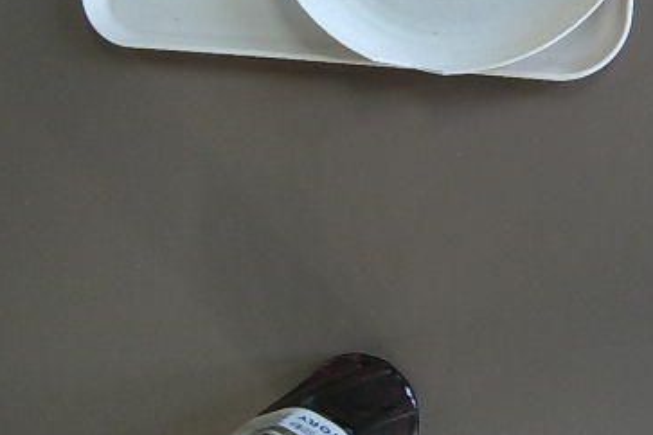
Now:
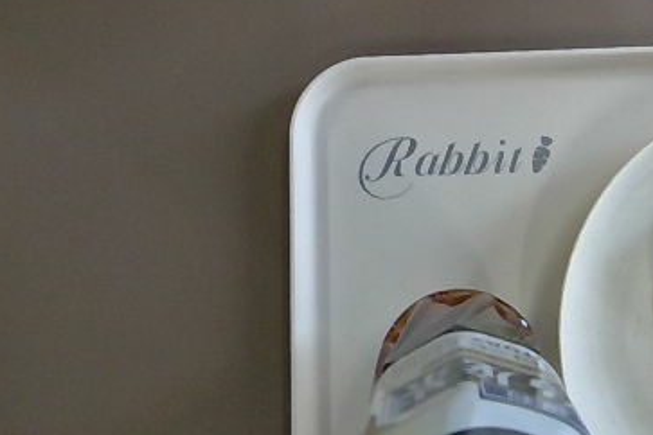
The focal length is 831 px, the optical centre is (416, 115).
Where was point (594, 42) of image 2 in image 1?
out of view
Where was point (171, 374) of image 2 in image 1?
out of view
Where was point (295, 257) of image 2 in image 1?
out of view
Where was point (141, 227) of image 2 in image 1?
out of view
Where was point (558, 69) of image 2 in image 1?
out of view
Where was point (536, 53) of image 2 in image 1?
out of view
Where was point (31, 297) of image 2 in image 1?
out of view
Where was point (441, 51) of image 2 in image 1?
out of view
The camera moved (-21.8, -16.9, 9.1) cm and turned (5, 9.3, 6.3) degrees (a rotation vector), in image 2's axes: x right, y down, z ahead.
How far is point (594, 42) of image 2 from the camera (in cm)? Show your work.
Same point in image 1: out of view, so can't triangulate
Estimated depth ≈ 37.7 cm
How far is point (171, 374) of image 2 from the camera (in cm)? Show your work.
Same point in image 1: out of view, so can't triangulate
Estimated depth ≈ 37.1 cm
